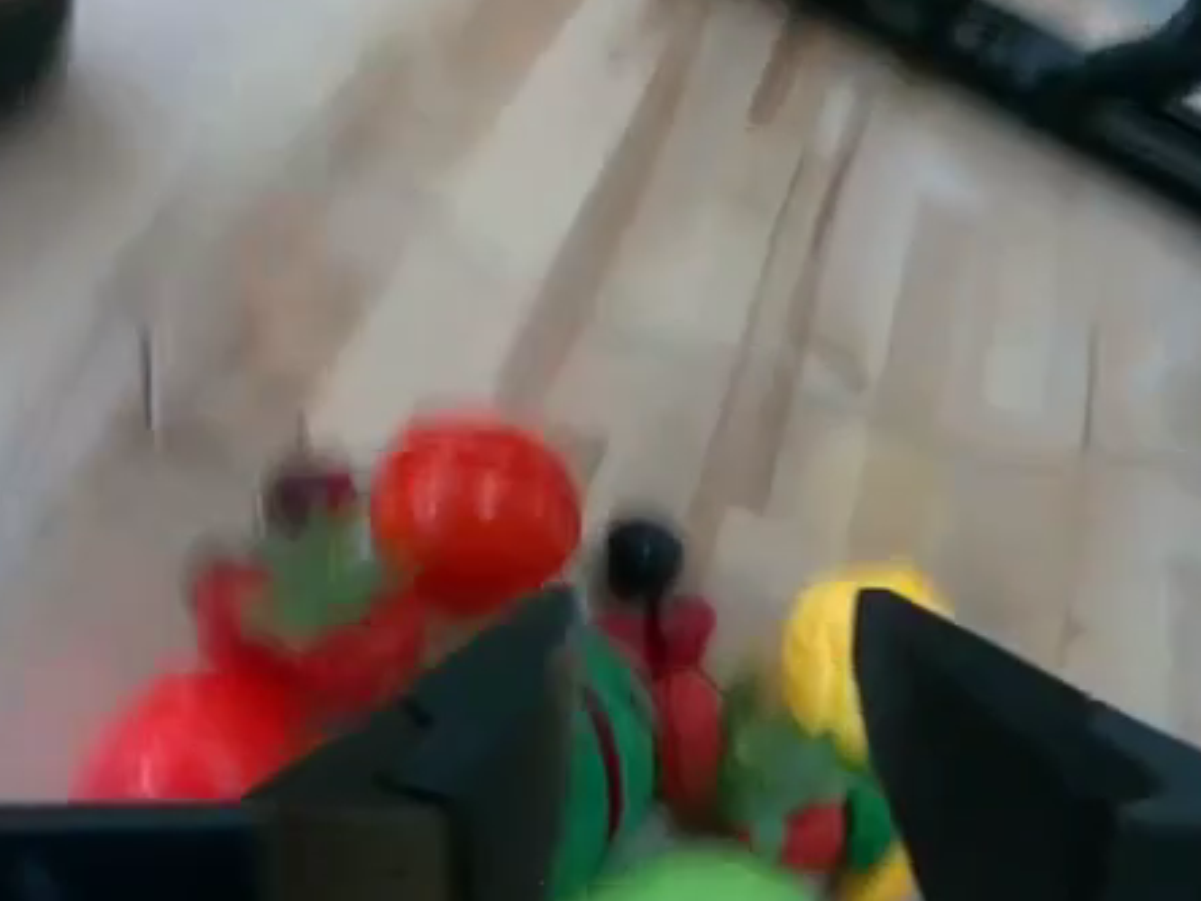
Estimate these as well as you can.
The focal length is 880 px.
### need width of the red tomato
51 mm

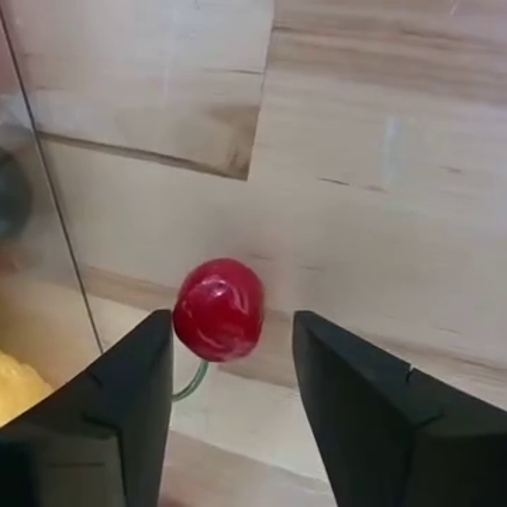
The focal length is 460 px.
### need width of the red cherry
22 mm

